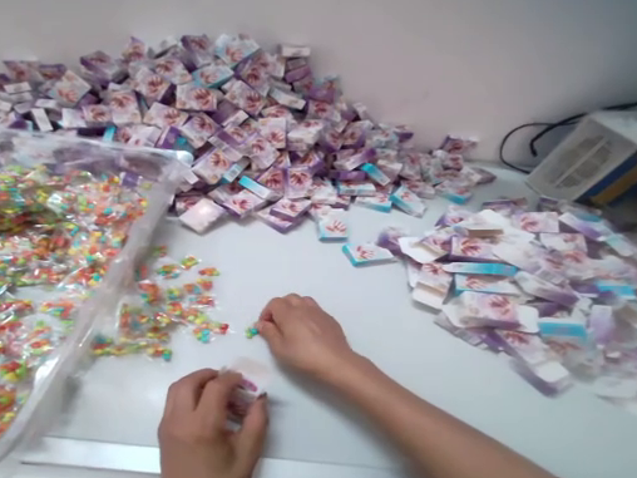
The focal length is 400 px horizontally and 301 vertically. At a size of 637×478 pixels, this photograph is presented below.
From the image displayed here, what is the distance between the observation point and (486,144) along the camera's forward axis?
85.1 cm

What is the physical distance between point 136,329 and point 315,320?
194 millimetres

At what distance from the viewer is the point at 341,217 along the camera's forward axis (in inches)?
24.87

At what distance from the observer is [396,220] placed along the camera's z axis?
64.5cm

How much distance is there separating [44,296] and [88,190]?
17.6 centimetres

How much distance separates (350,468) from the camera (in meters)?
0.36

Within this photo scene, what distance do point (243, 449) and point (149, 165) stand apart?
0.49 metres

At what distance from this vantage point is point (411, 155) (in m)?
0.74

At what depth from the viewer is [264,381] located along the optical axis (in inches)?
15.45

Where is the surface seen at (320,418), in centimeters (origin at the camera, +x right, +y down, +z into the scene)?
(0.1, 22.6, 37.4)

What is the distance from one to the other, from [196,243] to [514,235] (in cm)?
42.3

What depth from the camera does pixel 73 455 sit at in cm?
32.0

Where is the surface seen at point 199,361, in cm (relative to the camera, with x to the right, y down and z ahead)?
(-12.6, 17.2, 40.1)

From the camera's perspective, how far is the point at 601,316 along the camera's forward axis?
0.50 meters

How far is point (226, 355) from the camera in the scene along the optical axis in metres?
0.41

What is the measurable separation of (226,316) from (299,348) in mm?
126

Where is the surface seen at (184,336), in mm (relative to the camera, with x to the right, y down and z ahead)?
(-147, 142, 417)
